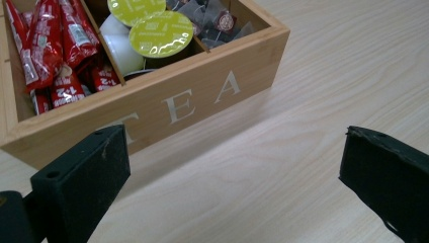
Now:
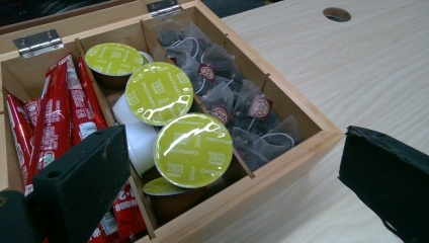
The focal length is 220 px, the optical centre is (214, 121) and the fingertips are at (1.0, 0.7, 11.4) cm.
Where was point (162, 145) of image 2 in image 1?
[136, 31]
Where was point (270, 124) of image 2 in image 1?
[234, 36]
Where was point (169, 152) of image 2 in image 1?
[141, 35]
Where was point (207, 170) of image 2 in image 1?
[171, 45]
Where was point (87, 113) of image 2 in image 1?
[75, 19]
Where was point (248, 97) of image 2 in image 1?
[215, 14]
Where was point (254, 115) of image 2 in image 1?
[220, 28]
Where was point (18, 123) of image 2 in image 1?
[16, 19]
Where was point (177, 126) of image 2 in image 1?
[149, 19]
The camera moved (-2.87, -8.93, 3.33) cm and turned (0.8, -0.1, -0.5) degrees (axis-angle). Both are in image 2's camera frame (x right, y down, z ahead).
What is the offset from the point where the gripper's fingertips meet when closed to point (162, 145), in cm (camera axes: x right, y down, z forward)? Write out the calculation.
In image 1: (136, 31)
Lens distortion: small
With the camera's turn undone = (136, 31) rotated by (-0.8, 0.1, 0.5) degrees = (138, 34)
Parallax in y = 34 − 145 = -111 px
Pixels from centre = 34 − 121 = -87 px
Depth = (focal length × move down − pixels from centre × move ahead) ÷ parallax = (220 × (-8.93) − (-87) × 3.33) ÷ (-111) = (-1964.6 − (-289.71)) ÷ (-111) = -1674.89 ÷ (-111) = 15.1 cm
Right of the camera = (x − centre x) × depth ÷ focal length = (162 − 214) × 15.1 ÷ 220 = -3.6 cm
Down from the camera = (y − centre y) × depth ÷ focal length = (145 − 121) × 15.1 ÷ 220 = 1.6 cm
From the fingertips = (right, down, depth) − fingertips = (-3.6, 1.6, 15.1) − (1.0, 0.7, 11.4) = (-4.6, 0.9, 3.7) cm
Between the fingers? no
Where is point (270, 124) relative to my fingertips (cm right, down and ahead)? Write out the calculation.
In image 1: (234, 36)
Lens distortion: small
With the camera's turn undone = (234, 36) rotated by (-0.8, 0.1, 0.5) degrees = (235, 40)
Parallax in y = 40 − 124 = -84 px
Pixels from centre = 40 − 121 = -81 px
Depth = (focal length × move down − pixels from centre × move ahead) ÷ parallax = (220 × (-8.93) − (-81) × 3.33) ÷ (-84) = (-1964.6 − (-269.73)) ÷ (-84) = -1694.87 ÷ (-84) = 20.2 cm
Right of the camera = (x − centre x) × depth ÷ focal length = (270 − 214) × 20.2 ÷ 220 = 5.1 cm
Down from the camera = (y − centre y) × depth ÷ focal length = (124 − 121) × 20.2 ÷ 220 = 0.3 cm
From the fingertips = (right, down, depth) − fingertips = (5.1, 0.3, 20.2) − (1.0, 0.7, 11.4) = (4.1, -0.4, 8.8) cm
Between the fingers? no
